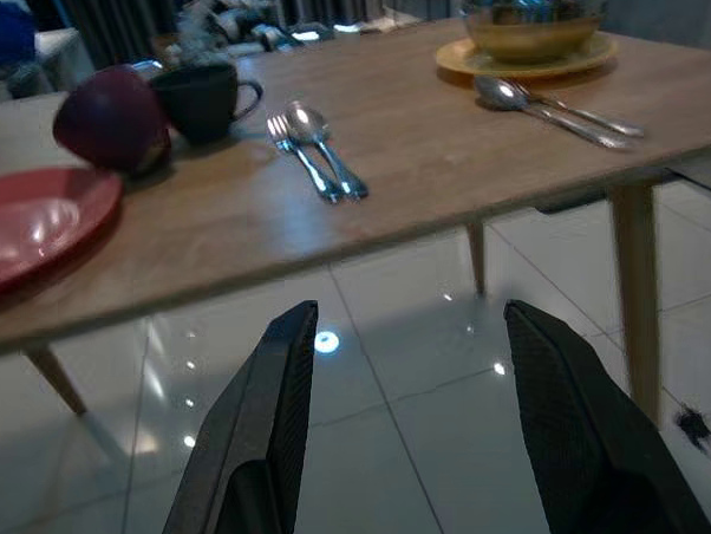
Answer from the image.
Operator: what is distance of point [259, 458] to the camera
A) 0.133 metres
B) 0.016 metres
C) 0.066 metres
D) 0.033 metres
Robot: C
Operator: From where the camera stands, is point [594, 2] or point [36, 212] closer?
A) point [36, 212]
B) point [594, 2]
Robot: A
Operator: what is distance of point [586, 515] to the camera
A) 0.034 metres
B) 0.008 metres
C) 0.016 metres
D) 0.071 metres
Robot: D
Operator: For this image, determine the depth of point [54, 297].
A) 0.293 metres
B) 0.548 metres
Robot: A
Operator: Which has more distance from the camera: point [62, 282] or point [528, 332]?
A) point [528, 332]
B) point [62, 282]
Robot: B
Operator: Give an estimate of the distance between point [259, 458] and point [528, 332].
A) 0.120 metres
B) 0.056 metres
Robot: B
